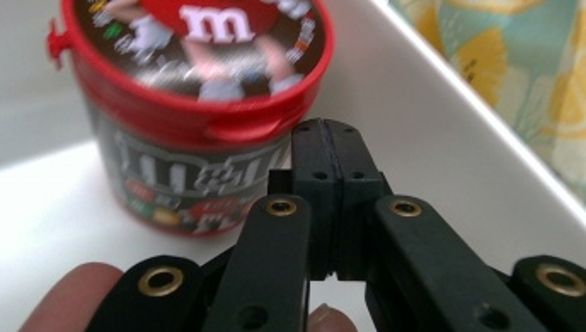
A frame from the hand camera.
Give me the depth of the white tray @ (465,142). roughly 0.093 meters
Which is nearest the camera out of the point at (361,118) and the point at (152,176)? the point at (152,176)
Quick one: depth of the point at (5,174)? roughly 0.129 meters
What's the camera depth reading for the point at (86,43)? roughly 0.075 meters
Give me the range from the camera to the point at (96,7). roughly 0.079 meters
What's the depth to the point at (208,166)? roughly 0.092 meters
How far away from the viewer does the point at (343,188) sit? roughly 0.079 meters
